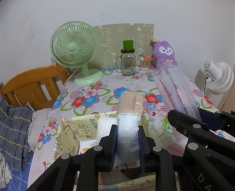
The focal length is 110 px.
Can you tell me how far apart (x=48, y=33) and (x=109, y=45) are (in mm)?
422

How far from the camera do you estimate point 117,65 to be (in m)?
0.678

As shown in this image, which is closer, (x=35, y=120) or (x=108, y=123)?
(x=108, y=123)

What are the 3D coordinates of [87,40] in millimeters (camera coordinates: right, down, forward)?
(-126, -224, 387)

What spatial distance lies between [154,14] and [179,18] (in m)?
0.191

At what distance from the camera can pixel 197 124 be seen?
7.2 centimetres

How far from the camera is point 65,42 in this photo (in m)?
0.362

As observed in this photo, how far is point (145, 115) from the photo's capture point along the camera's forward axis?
0.710 ft

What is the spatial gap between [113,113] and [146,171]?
17.1 cm

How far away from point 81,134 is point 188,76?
89.6cm

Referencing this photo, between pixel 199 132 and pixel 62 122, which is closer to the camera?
pixel 199 132

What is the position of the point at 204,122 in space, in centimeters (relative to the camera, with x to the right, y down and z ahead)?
(9.9, 2.9, 8.9)

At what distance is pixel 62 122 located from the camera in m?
0.217

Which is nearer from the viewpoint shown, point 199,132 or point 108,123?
point 199,132

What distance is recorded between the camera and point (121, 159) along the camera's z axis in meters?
0.092

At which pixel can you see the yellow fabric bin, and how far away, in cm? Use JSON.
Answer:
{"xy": [69, 133], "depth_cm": 22.6}

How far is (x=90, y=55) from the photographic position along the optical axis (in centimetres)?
44.5

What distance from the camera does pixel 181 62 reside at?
2.241 ft
